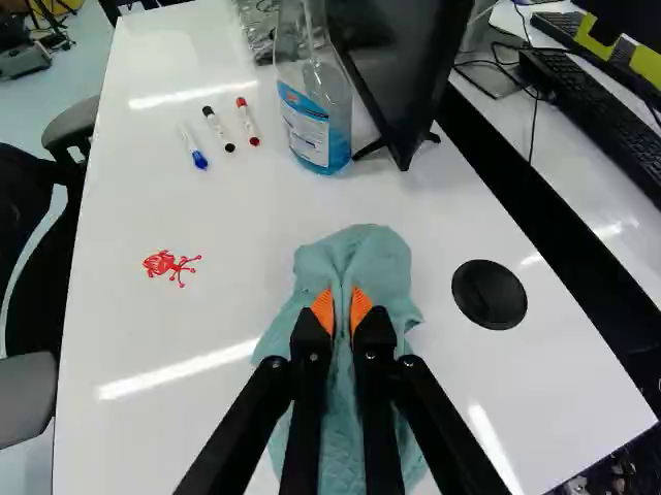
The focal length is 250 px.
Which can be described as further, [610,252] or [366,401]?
[610,252]

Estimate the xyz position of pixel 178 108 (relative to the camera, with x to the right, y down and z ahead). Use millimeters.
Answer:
(-311, -286, 467)

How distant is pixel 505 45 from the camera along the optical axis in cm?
53.2

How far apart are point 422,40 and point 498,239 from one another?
253 mm

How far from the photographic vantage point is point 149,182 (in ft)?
1.267

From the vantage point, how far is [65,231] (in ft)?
1.947

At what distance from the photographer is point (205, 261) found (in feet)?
1.064

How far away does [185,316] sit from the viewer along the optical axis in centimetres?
29.3

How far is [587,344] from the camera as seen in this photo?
0.907ft

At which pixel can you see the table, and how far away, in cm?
(223,309), 29.6 cm

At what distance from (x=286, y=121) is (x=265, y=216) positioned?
13.9 centimetres

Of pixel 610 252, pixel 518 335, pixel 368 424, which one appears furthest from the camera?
pixel 610 252

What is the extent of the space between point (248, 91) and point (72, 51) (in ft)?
10.503

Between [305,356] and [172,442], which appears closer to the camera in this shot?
[305,356]

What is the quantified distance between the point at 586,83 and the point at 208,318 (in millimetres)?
762

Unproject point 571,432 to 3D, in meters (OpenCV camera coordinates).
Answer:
(0.232, 0.176, 0.239)

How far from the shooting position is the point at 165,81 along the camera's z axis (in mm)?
507

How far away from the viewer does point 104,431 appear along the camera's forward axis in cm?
24.0

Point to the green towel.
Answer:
[356, 253]
